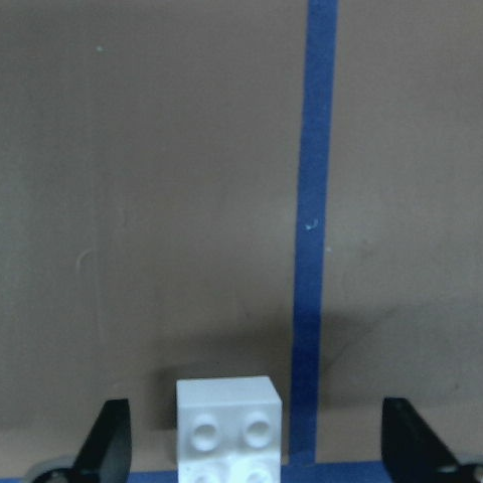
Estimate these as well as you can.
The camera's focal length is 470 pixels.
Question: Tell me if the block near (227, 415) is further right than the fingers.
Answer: no

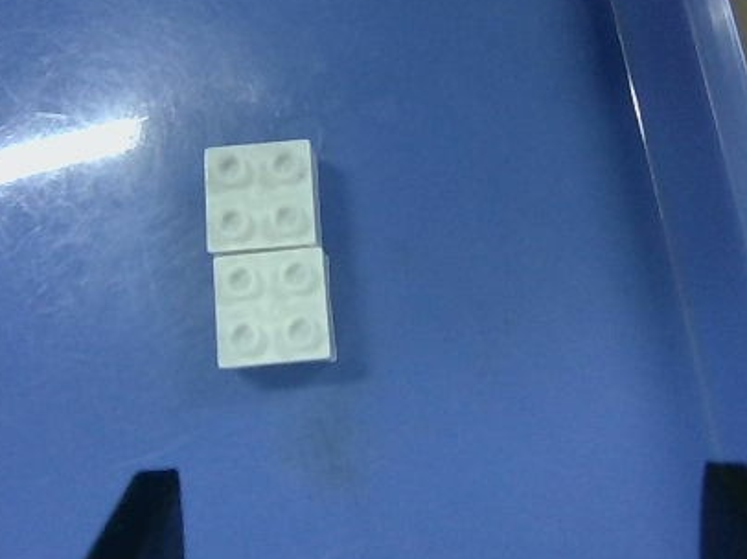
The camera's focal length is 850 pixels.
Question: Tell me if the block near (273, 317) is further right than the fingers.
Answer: no

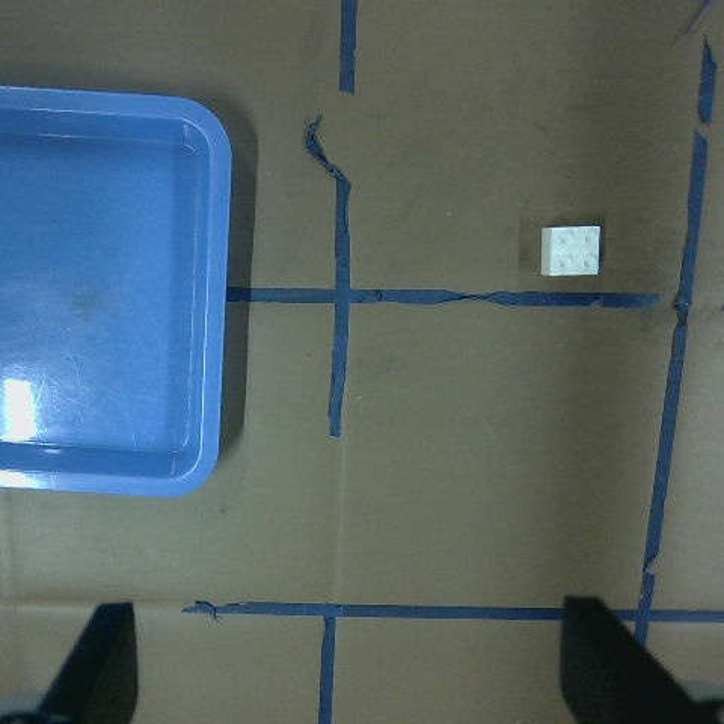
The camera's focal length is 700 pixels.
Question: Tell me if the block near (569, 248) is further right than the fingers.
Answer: yes

